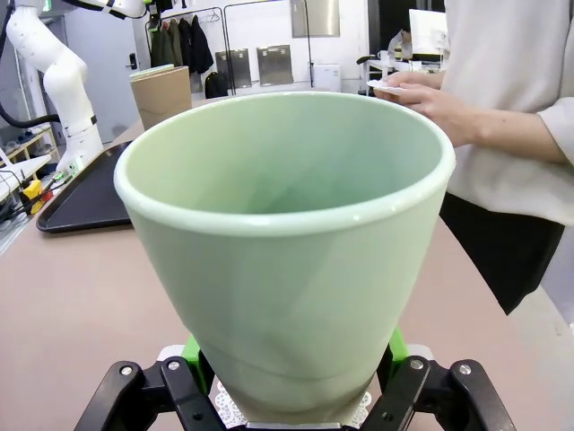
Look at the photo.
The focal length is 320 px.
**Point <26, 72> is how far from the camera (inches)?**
roughly 95.9 inches

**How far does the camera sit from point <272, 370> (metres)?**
roughly 0.080 metres

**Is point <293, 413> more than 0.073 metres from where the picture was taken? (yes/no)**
yes

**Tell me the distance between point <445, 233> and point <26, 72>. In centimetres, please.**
roughly 410.9 centimetres

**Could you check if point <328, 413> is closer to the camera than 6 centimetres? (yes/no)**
no

